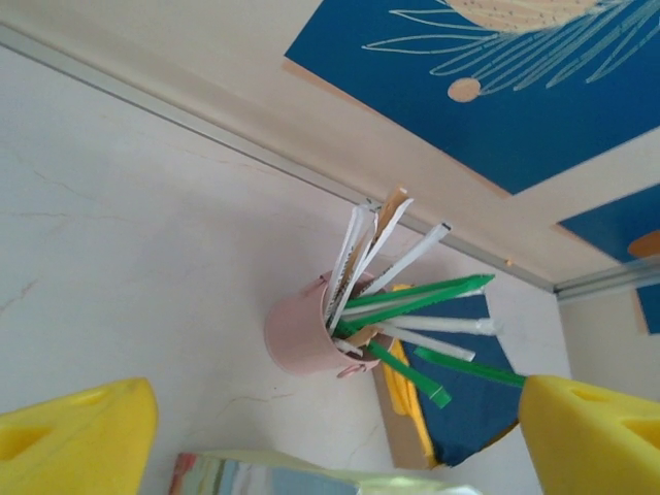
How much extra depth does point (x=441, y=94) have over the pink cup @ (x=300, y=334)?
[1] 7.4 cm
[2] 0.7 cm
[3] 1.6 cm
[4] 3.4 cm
[1] 7.4 cm
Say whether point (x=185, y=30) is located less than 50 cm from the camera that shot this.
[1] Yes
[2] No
[1] Yes
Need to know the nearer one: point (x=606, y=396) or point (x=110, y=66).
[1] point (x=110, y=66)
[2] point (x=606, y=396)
[2] point (x=606, y=396)
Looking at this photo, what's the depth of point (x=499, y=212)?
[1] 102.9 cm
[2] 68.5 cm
[2] 68.5 cm
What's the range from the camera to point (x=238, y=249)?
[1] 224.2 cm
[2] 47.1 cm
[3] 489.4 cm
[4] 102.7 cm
[2] 47.1 cm
